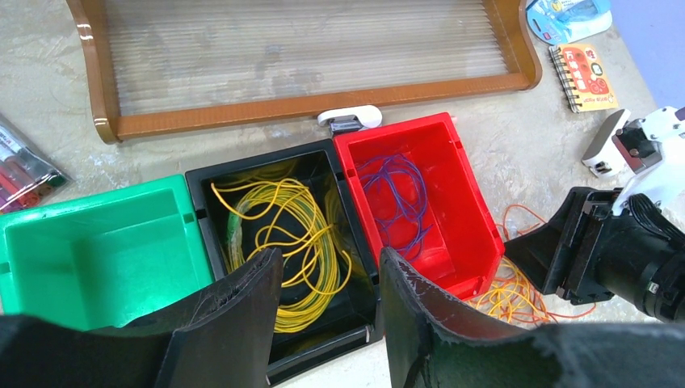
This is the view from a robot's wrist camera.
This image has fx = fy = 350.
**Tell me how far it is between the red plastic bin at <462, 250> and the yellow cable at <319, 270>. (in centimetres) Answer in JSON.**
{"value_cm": 14.8}

